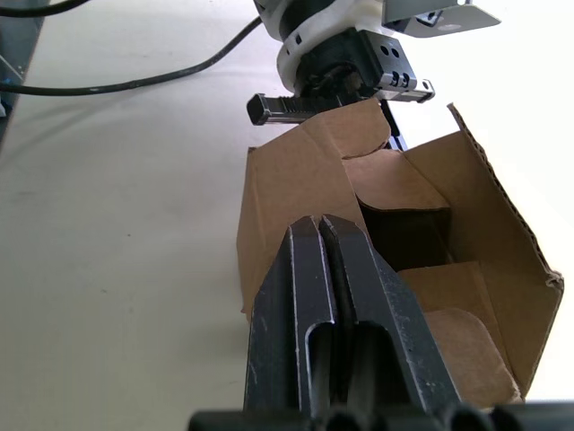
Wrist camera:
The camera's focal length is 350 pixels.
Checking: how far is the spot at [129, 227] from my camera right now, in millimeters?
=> 178 millimeters
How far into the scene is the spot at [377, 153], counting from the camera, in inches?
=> 5.1 inches
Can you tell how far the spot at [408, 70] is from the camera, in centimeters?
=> 16.7 centimeters
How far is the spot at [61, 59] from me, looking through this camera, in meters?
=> 0.248 meters
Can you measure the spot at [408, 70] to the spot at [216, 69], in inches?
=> 5.8 inches
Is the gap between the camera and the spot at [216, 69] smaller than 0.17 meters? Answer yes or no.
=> No
